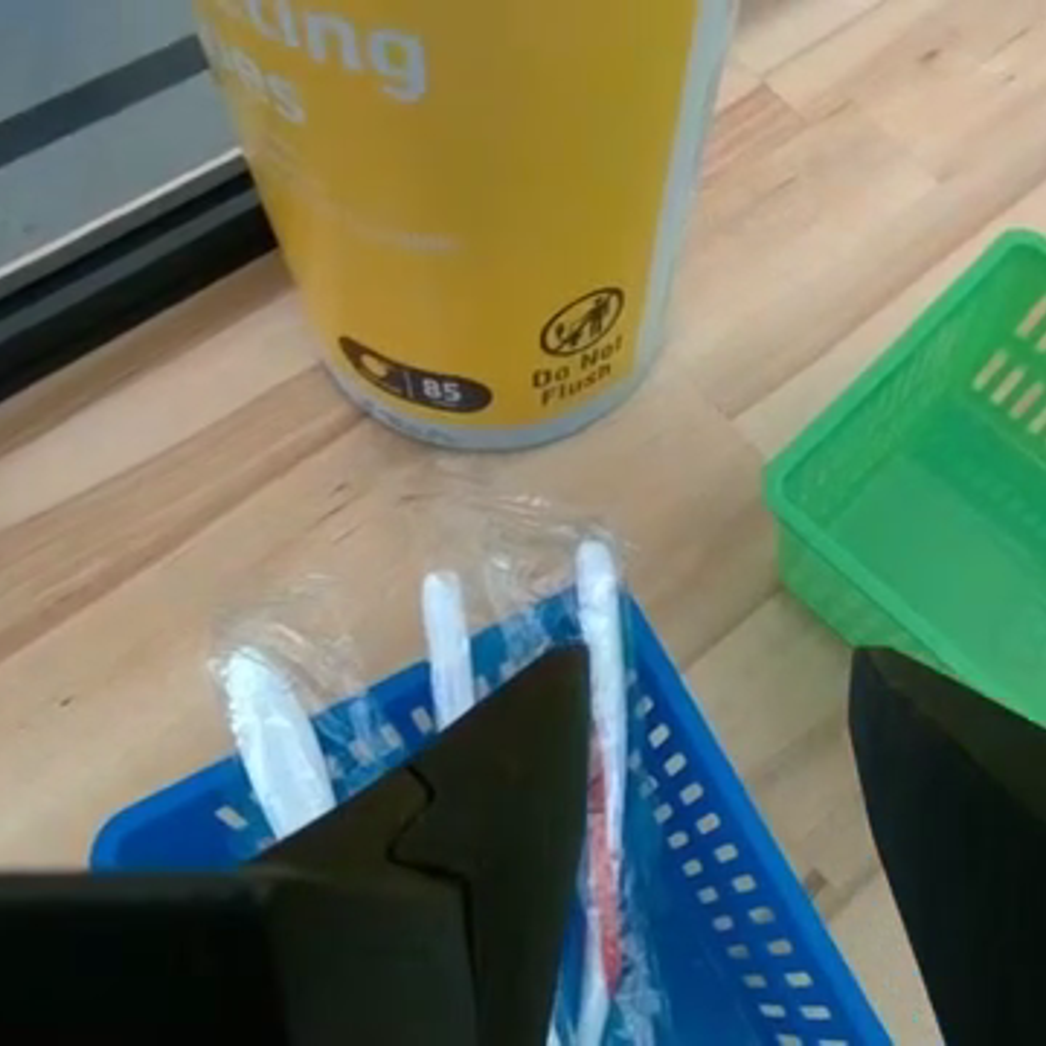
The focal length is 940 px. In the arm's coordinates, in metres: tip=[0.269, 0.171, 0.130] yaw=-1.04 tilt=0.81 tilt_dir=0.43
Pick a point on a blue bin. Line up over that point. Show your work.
Blue bin: at (753, 969)
Spot straight below the gripper: (641, 831)
Gap right in the image: about 0.023 m
Gap up in the image: about -0.028 m
Image right, in the arm's axes = (cos(yaw), sin(yaw)) = (cos(-1.04), sin(-1.04)) = (0.506, -0.862)
Image up, in the arm's axes = (-sin(yaw), cos(yaw)) = (0.862, 0.506)
Move = gap right * image right + gap up * image up = 0.023 * (0.506, -0.862) + (-0.028) * (0.862, 0.506) = (-0.012, -0.034) m
Target = tip + move = (0.269, 0.171) + (-0.012, -0.034) = (0.257, 0.137) m
Length of the move = sqrt((-0.012)^2 + (-0.034)^2) = 0.036 m
Lined up before moving (within 0.02 m)? 0.036 >= 0.02, so no
